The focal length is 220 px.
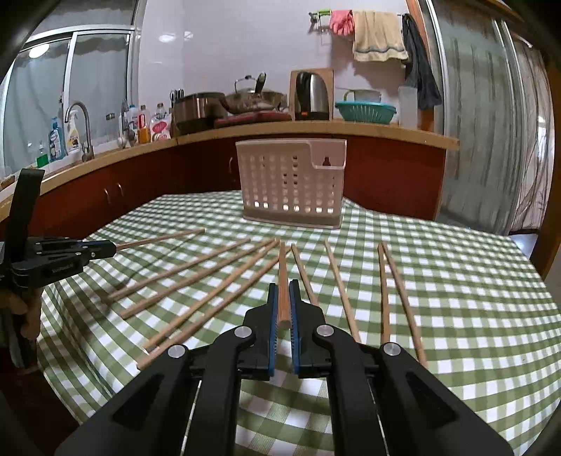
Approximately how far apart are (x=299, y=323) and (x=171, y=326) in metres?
0.158

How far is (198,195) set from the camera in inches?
22.75

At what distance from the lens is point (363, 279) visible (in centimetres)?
24.1

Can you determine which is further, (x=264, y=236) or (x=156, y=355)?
(x=264, y=236)

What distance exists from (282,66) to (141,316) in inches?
54.73

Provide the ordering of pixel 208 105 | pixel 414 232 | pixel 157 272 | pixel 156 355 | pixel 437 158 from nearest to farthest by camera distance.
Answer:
pixel 156 355 → pixel 157 272 → pixel 414 232 → pixel 437 158 → pixel 208 105

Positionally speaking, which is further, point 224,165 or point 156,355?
point 224,165

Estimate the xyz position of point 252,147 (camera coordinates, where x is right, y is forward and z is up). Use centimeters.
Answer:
(-4.8, 33.0, 14.6)

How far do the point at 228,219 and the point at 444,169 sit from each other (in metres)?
0.652

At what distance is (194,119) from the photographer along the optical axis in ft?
2.980

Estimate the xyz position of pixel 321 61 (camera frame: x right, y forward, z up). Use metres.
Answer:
(0.223, 0.909, 0.991)

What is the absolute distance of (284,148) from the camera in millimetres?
311

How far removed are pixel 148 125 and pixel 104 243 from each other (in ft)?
3.928

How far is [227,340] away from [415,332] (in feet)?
0.579

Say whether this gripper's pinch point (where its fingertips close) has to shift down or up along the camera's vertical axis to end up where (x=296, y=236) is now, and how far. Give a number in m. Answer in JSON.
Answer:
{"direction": "up", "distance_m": 0.037}

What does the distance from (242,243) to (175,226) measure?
0.565 ft

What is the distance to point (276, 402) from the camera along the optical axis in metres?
0.122

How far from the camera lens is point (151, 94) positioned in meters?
1.083

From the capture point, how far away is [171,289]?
0.230 m

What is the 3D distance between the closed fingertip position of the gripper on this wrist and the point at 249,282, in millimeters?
119

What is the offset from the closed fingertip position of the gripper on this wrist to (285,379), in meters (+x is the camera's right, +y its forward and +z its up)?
(0.002, 0.011, -0.074)

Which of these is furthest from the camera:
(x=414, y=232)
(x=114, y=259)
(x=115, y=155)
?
(x=115, y=155)

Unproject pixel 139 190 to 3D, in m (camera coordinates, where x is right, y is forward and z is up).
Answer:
(-0.597, 0.741, 0.193)

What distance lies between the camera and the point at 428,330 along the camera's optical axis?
0.160 meters

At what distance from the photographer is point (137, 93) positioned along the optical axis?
0.989 m

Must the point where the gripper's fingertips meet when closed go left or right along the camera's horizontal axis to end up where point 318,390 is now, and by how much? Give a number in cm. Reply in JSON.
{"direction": "right", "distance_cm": 2.6}

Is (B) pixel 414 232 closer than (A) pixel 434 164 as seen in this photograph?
Yes
